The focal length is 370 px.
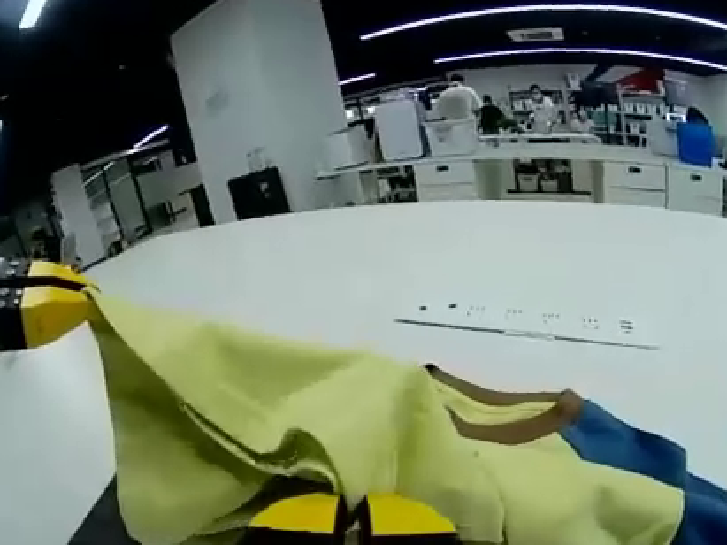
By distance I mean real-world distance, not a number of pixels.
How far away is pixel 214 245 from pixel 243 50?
7.180 ft

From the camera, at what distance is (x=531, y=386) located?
27.5 cm

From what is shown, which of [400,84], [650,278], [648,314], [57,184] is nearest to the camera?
[648,314]

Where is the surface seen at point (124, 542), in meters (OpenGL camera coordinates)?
(-0.171, -0.188, -0.172)

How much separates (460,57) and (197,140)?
4703 millimetres

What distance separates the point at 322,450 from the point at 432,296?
364 millimetres

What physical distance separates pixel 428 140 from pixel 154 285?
188.5 cm

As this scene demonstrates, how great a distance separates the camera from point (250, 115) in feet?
8.53

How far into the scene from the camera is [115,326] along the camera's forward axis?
144mm

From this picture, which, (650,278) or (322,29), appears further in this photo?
(322,29)

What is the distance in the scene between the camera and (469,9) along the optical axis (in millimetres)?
3734

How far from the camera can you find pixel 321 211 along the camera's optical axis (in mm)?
1169

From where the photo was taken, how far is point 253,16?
231.8 cm

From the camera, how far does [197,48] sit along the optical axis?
2.58 m

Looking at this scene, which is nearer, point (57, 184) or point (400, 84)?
point (57, 184)

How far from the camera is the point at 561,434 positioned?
0.21 metres

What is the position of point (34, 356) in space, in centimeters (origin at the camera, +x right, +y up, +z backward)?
(-69.0, -15.1, -54.1)

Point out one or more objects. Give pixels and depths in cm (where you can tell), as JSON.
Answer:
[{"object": "garment", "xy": [344, 414]}, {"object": "white table", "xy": [344, 264], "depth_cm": 64.1}]
